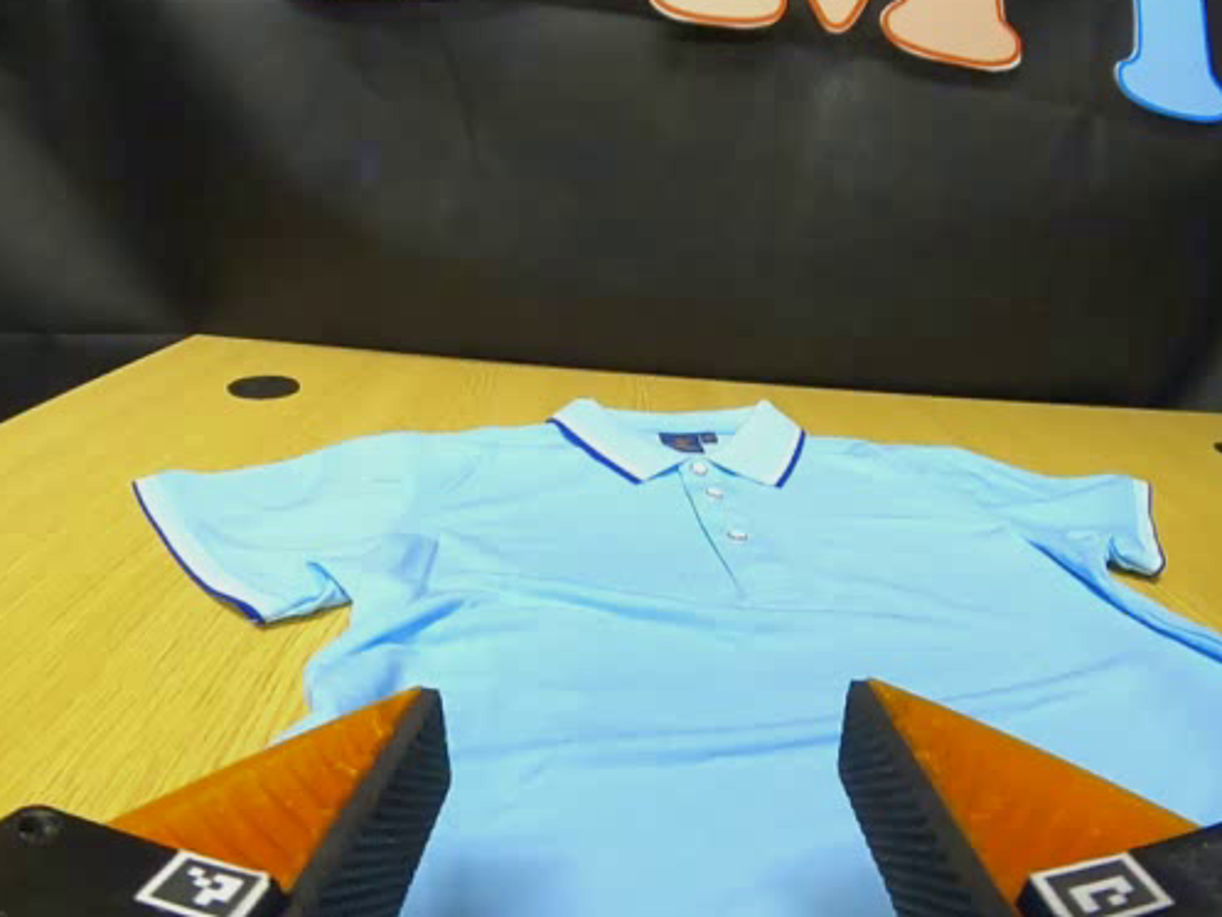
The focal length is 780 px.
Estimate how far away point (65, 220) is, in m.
0.548
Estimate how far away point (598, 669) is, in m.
0.250
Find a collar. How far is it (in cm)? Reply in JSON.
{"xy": [760, 446], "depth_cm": 49.5}
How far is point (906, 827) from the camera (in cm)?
9.8
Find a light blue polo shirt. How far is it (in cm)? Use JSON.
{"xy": [662, 856], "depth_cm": 16.7}
